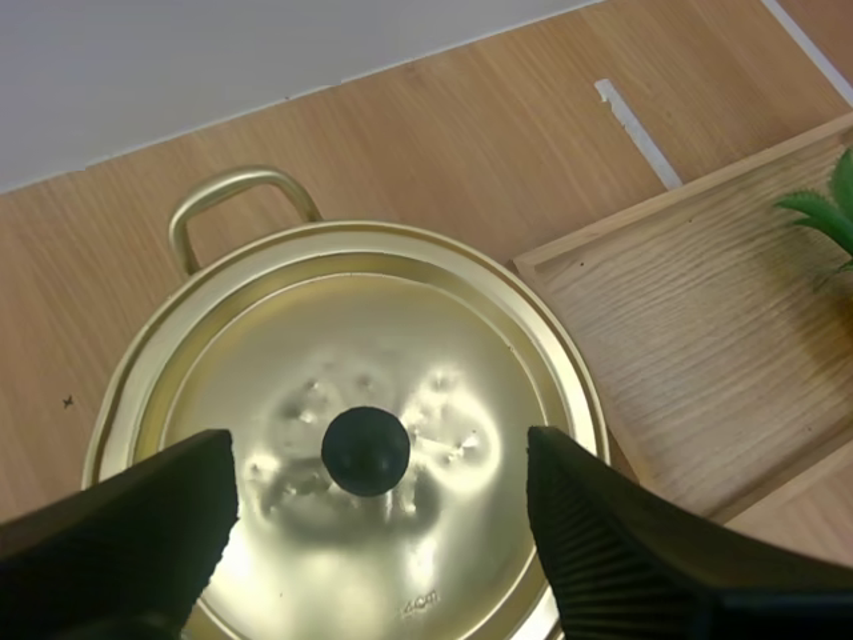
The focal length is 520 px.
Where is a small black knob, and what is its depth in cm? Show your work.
Position in the image: (365, 450)
Edges: (326, 431), (405, 470)
Size in the image = sqrt((405 - 326)**2 + (470 - 431)**2) = 88 px
Actual size ~ 2.7 cm
Depth = focal length * actual size / size in the image = 520 * 2.7 / 88 = 16.0 cm
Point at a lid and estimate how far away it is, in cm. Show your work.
Position in the image: (383, 527)
Edges: (97, 431), (601, 431)
Size in the image = 601 - 97 = 504 px
Actual size ~ 16.9 cm
Depth = focal length * actual size / size in the image = 520 * 16.9 / 504 = 17.4 cm
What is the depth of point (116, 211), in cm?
26.5
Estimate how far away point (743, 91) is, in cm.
34.5
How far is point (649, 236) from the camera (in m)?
0.289
